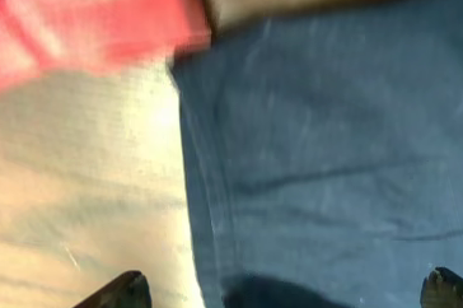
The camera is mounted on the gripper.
<question>Which way should the black cloth garment at (445, 129) slide to get farther from the centre of the photo, left or right? Return JSON.</question>
<answer>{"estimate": "right"}</answer>
<question>Would it be wrong to say the part of the black cloth garment at (445, 129) is in the right half of the picture? Return JSON.</question>
<answer>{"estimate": "no"}</answer>
